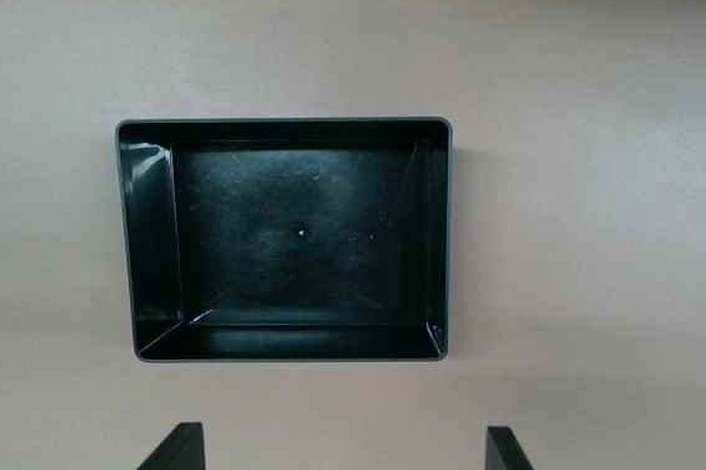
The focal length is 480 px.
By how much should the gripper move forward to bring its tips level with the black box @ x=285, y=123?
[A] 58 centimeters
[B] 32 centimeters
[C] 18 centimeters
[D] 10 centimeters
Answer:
B
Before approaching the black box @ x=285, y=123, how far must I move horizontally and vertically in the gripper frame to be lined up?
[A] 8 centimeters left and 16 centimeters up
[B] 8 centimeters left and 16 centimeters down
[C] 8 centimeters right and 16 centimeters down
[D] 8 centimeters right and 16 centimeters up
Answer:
A
